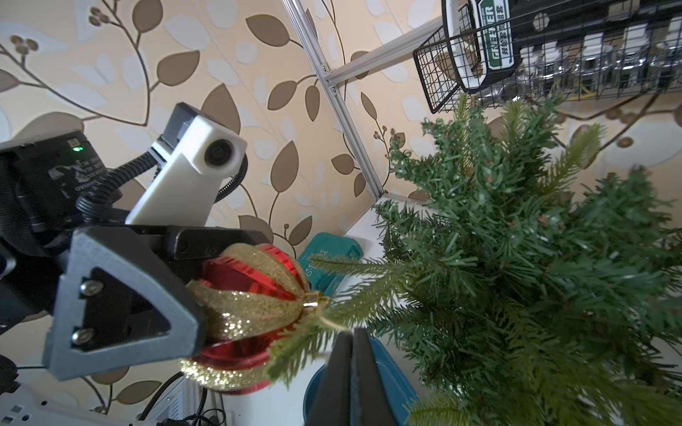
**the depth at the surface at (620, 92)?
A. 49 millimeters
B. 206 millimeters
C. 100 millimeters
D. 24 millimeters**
B

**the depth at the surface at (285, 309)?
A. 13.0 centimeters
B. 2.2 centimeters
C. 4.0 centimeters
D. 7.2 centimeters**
A

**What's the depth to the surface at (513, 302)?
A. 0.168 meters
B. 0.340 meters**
A

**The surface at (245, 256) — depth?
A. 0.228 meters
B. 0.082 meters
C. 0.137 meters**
C

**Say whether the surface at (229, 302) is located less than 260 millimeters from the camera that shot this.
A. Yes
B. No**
A

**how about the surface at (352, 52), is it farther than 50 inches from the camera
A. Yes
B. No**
B

